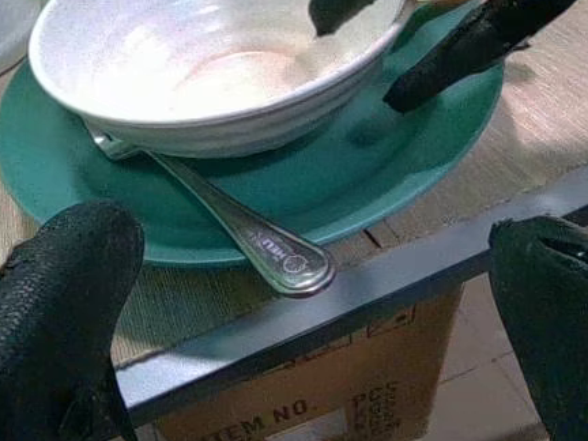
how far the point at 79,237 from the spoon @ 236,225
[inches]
3.9 inches
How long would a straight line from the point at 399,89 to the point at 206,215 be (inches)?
3.5 inches
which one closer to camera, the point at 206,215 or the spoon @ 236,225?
the spoon @ 236,225
